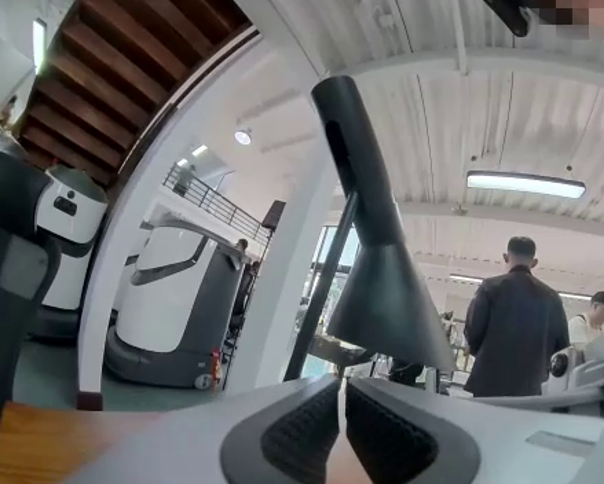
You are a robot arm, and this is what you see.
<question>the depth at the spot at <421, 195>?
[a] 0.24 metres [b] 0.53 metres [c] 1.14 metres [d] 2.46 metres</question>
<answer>d</answer>
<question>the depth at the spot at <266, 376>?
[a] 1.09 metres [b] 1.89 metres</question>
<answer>a</answer>
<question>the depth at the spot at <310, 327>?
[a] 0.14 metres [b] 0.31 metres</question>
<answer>a</answer>
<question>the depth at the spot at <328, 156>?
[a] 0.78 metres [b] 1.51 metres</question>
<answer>b</answer>
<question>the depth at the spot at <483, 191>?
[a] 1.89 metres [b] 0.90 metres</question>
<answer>a</answer>
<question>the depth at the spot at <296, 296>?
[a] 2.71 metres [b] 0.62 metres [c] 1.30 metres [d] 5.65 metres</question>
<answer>c</answer>
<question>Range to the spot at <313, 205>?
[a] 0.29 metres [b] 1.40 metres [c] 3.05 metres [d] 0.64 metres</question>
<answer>b</answer>
